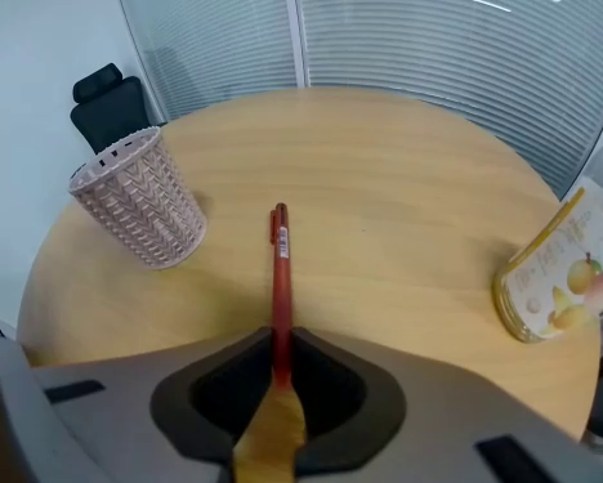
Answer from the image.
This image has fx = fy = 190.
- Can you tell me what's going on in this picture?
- A gripper is reaching over a round wooden table that holds a woven basket, a red pen and a can with fruit on its label, with a chair and a glass wall with blinds behind.
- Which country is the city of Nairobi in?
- Kenya
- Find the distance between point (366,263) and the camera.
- About 5.8 inches.
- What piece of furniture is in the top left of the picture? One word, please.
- Chair
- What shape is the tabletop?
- The tabletop is round.
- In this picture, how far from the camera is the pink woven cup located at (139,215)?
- About 4.3 inches.
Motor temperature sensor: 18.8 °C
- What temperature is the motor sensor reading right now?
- 18.8 °C
